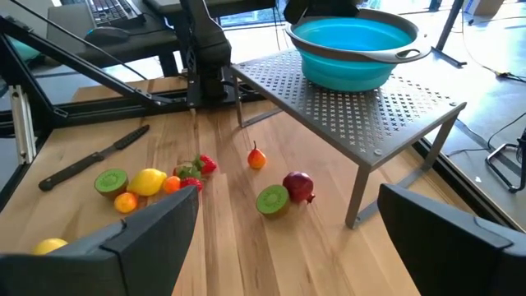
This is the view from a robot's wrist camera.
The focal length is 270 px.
Horizontally, the bowl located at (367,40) is offset from the gripper to the right.
The forward offset of the orange pear-shaped fruit from the gripper's fingertips along the approach axis is 336 mm.
In the left-right direction, the pomegranate is displaced from the claw by 35 mm to the right.
Along the gripper's pointing direction, the pomegranate lies ahead of the fingertips by 261 mm.
The Euclidean distance from the gripper fingertips to the perforated metal rack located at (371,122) is 275 mm.
To face the bowl head-on, the arm should shift in its camera frame up.
To reach the orange pear-shaped fruit, the hand has to go left.
